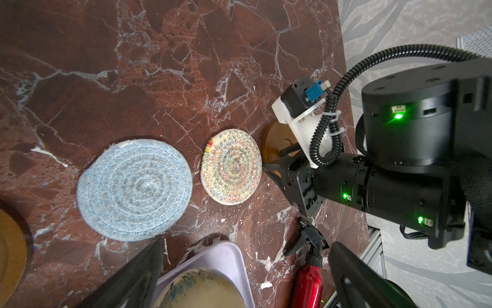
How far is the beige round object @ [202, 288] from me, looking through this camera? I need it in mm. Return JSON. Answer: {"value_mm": 169}
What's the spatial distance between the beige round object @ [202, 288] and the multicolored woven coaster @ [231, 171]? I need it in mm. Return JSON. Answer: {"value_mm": 134}
